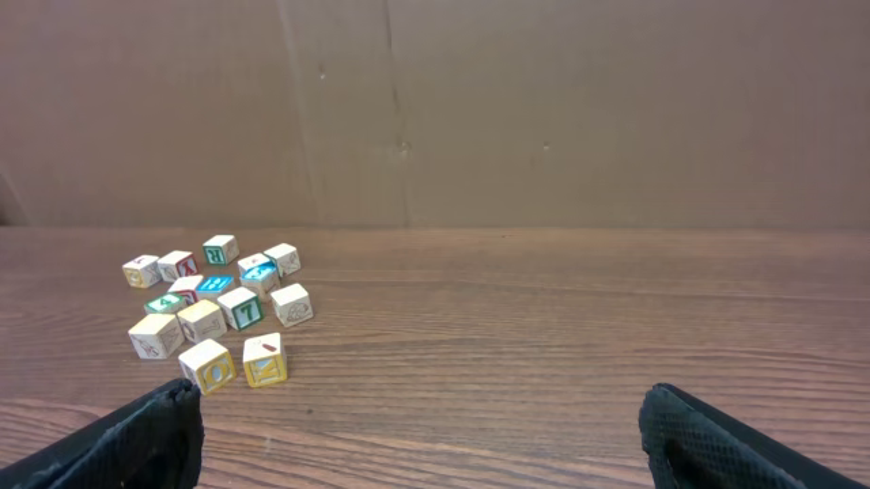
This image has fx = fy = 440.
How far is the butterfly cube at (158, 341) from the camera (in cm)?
44.0
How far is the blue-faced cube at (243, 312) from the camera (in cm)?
46.3
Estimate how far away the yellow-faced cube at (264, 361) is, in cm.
36.7
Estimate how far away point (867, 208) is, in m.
0.524
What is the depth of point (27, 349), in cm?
44.8
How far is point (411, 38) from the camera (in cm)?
54.8
